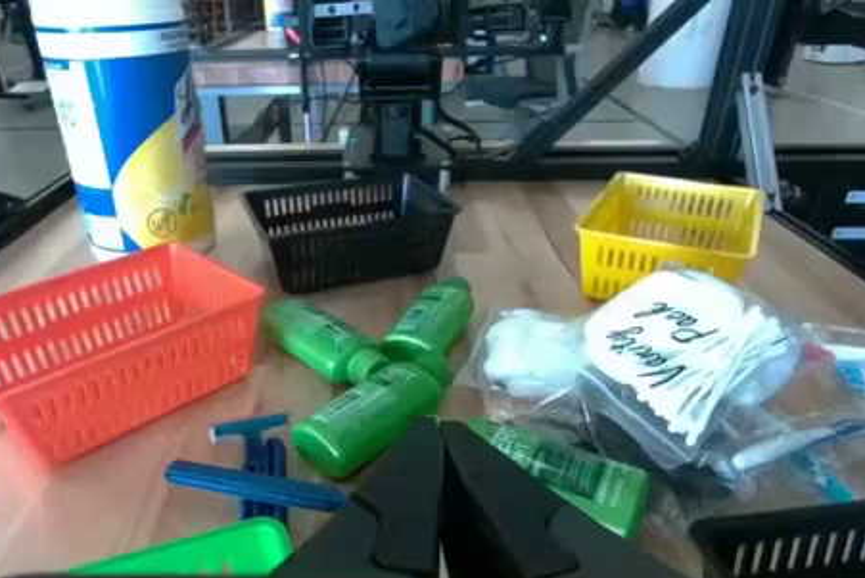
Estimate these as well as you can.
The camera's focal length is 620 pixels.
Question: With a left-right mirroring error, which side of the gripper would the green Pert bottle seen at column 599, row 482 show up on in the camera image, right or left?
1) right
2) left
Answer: 2

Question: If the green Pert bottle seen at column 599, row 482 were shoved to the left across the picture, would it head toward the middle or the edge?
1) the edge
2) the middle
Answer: 2

